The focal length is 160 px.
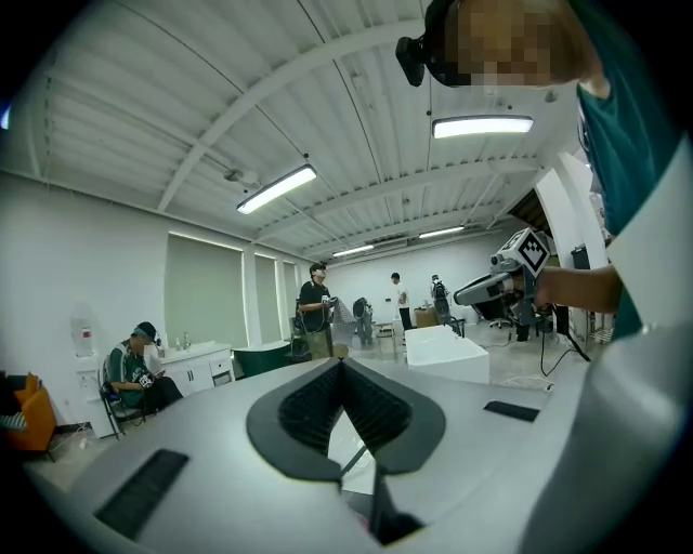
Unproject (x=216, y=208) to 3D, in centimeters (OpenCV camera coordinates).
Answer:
(-216.2, -114.2, 219.7)

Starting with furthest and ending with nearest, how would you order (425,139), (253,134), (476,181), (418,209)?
(418,209) > (476,181) > (425,139) > (253,134)

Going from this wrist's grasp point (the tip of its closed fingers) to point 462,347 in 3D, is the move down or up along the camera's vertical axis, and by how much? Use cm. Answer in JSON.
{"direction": "down", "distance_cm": 71.6}

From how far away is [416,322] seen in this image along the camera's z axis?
190.34 inches

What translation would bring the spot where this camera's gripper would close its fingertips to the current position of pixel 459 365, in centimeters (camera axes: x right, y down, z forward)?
(105.0, 77.2, 110.9)

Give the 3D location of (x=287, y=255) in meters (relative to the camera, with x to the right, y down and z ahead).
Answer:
(-1.715, -0.607, 4.679)

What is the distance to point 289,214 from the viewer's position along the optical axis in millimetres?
2970

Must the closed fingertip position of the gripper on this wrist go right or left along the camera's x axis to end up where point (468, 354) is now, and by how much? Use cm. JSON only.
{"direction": "right", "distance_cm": 117.3}

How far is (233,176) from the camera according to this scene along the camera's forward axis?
132.3 centimetres

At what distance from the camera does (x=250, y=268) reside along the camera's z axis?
3.343 m

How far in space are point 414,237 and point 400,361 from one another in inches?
135.33

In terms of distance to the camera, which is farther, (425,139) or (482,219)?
(482,219)

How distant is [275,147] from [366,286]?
4327 mm

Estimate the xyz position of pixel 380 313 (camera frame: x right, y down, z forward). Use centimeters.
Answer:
(112.8, 118.4, 507.3)

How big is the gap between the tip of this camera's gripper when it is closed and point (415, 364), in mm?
1636

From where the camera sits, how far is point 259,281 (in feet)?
12.080

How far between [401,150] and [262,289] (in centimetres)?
391.9

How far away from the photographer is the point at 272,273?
4142 mm

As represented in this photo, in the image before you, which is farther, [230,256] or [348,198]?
[230,256]

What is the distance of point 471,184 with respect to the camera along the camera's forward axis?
2.466m

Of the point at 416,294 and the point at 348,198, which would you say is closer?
the point at 348,198

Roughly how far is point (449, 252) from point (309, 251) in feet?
14.185

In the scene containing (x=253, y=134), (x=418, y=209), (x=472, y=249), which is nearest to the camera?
(x=253, y=134)

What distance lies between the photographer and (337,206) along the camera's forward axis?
103.12 inches

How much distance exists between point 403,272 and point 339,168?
12.157 feet

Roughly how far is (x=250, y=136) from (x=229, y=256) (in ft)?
8.110

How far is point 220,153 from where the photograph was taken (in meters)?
1.291
